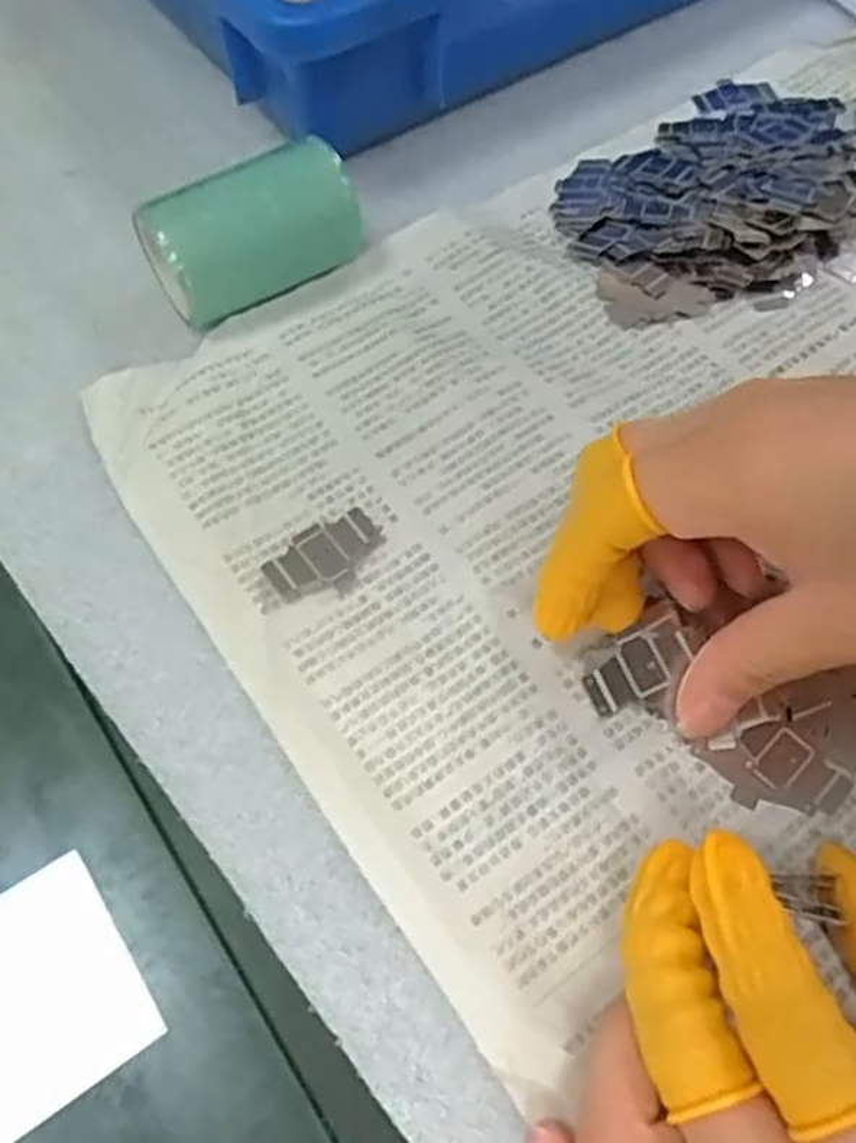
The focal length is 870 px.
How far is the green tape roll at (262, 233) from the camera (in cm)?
28.6
